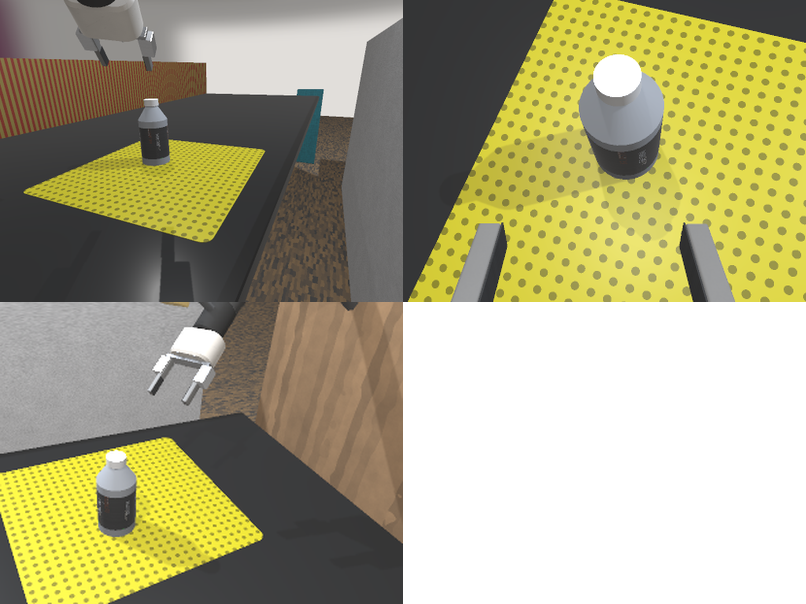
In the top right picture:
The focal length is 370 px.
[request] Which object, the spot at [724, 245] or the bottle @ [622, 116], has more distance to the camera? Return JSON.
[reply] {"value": "spot at [724, 245]"}
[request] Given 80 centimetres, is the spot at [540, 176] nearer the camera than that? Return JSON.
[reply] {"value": true}
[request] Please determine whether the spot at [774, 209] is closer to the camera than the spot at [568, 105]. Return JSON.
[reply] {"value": true}
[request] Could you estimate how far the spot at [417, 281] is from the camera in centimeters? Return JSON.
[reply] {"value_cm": 33.8}
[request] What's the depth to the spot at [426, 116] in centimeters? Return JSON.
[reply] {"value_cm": 39.4}
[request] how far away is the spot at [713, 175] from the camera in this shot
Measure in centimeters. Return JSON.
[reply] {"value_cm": 34.3}
